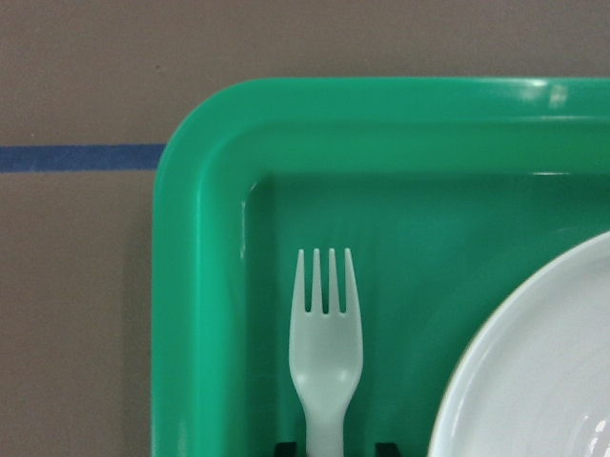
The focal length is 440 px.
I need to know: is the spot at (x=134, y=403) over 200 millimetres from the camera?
no
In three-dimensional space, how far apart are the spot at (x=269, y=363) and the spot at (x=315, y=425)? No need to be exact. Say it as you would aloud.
twenty-seven millimetres
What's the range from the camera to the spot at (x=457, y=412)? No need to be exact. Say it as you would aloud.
one hundred fifty-three millimetres
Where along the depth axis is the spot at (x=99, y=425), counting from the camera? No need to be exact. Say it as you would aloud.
one hundred sixty-three millimetres
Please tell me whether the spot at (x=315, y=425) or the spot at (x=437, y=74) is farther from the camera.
the spot at (x=437, y=74)
